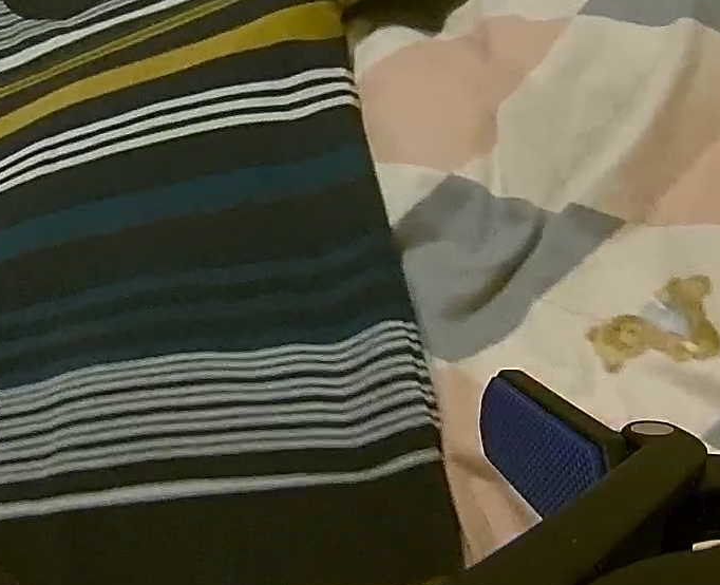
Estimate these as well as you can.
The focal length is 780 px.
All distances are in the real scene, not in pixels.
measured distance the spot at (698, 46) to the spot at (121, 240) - 38.1 cm
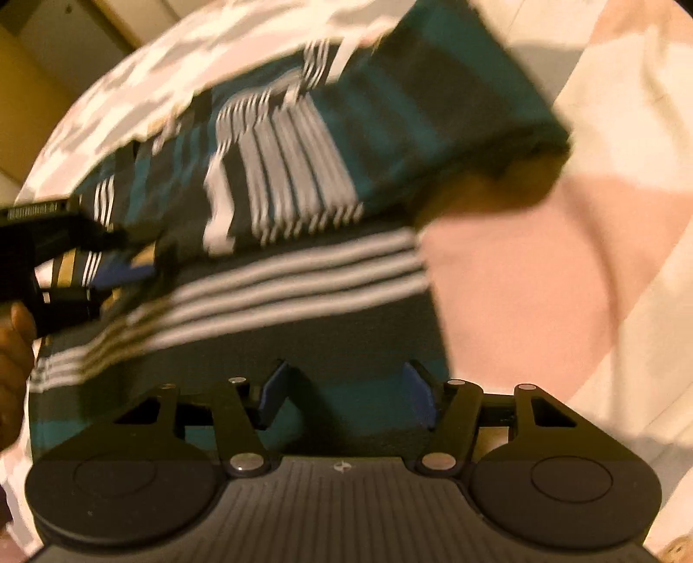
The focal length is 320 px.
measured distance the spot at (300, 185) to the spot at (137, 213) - 19.4 cm
